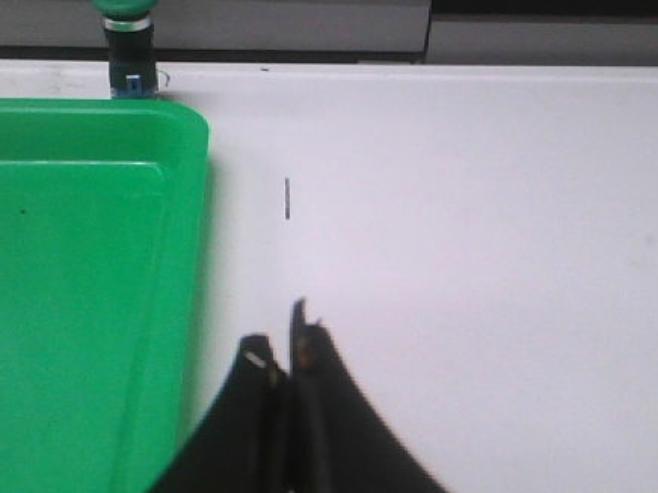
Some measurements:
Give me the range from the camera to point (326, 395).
3.6 in
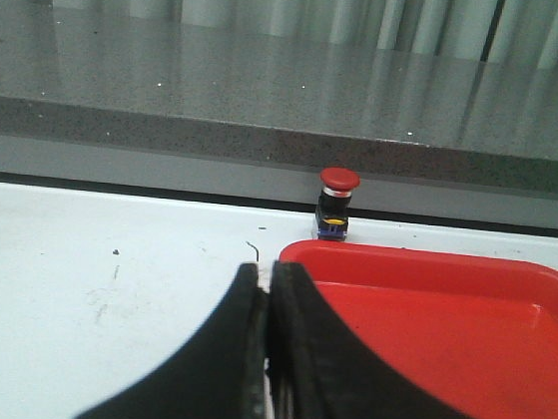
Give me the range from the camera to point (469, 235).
21.9 in
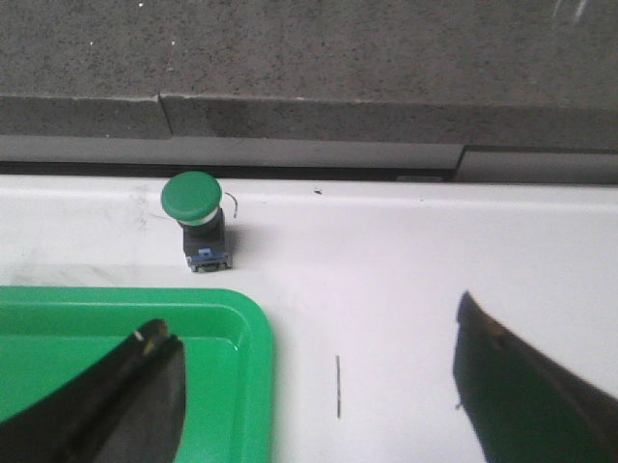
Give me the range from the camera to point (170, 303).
11.9 in
